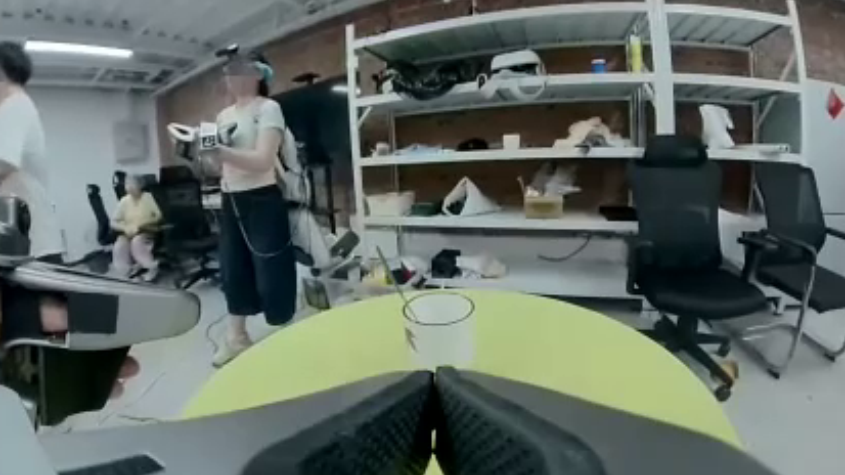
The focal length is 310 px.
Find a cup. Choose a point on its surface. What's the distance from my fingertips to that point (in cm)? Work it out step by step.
Where the fingertips would meet: pixel (412, 364), depth: about 10.7 cm
Cup: pixel (442, 344), depth: about 31.7 cm
Ahead = object depth - fingertip depth = 31.7 - 10.7 = 21.0 cm
Right of the fingertips: about 1.9 cm
Down from the fingertips: about 8.2 cm
Straight-line distance = sqrt(ahead^2 + right^2 + down^2) = sqrt(21.0^2 + 1.9^2 + 8.2^2) = 22.6 cm
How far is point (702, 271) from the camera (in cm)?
129.6
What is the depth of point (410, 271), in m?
2.074
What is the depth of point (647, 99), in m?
2.046
